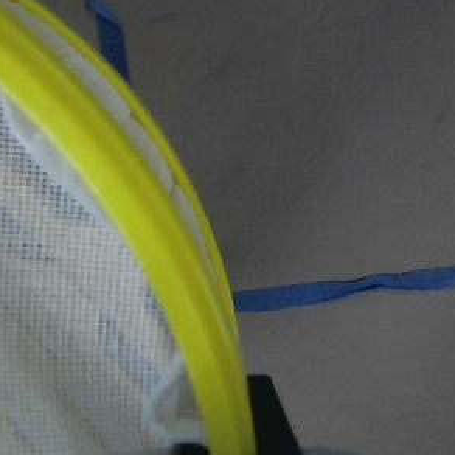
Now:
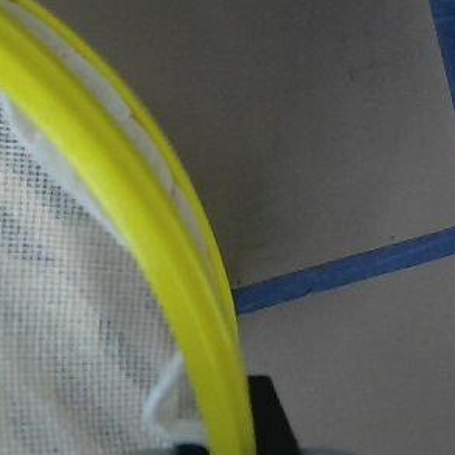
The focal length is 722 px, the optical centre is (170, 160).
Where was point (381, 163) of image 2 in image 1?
hidden
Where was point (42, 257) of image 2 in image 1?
moved
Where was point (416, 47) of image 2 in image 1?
hidden
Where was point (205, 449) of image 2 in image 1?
on the gripper
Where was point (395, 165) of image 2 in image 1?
hidden
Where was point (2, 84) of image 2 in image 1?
moved
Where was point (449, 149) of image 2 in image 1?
hidden
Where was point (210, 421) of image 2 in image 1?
moved
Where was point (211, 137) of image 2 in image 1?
out of view
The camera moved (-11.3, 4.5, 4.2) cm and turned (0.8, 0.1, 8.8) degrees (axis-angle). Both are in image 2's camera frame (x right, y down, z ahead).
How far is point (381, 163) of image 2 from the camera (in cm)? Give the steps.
In image 1: hidden, so can't triangulate
Depth by eye ≈ 25.3 cm
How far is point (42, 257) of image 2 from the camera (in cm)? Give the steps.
In image 1: it moved, so can't triangulate
Depth by eye ≈ 15.0 cm
